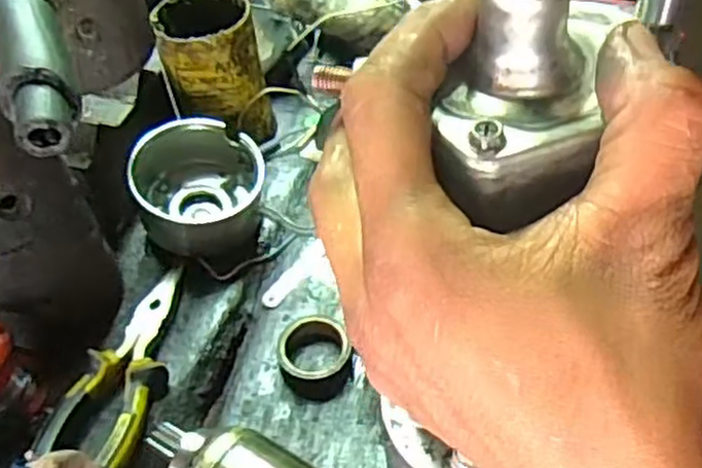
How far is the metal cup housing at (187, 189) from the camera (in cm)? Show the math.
Opposite edges: (198, 117), (198, 261)
True size ≈ 10.4 cm
Size in pixels = 261 - 117 = 144 px
Focal length ≈ 730 px
Depth = focal length * true size / size in pixels = 730 * 10.4 / 144 = 52.7 cm
